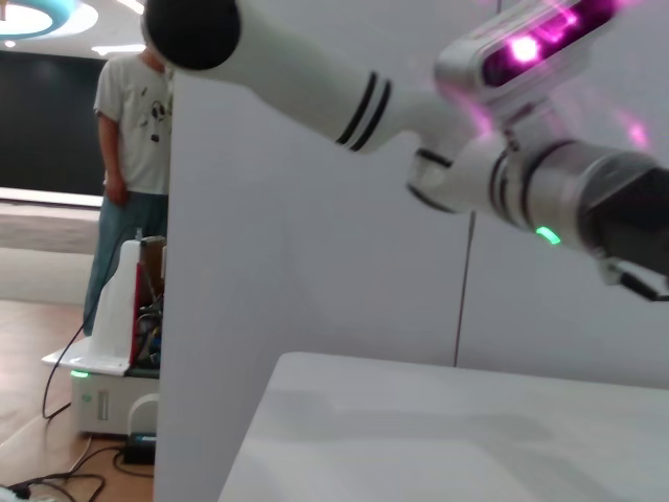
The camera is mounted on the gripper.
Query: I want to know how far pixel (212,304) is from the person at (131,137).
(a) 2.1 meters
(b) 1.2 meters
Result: (b) 1.2 meters
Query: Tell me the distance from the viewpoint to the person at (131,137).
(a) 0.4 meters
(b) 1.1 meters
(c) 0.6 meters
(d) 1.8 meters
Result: (d) 1.8 meters
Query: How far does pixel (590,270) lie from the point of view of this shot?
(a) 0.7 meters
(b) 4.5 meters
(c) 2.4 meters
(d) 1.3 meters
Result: (a) 0.7 meters
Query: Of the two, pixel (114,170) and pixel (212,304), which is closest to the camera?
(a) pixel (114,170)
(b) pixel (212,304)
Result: (b) pixel (212,304)
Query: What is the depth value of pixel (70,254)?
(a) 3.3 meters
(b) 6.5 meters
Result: (a) 3.3 meters
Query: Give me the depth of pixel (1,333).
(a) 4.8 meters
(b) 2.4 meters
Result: (b) 2.4 meters
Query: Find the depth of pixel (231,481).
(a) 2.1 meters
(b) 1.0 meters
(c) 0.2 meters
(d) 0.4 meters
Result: (d) 0.4 meters
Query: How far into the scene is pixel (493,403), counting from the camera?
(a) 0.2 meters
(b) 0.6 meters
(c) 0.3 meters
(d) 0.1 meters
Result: (b) 0.6 meters
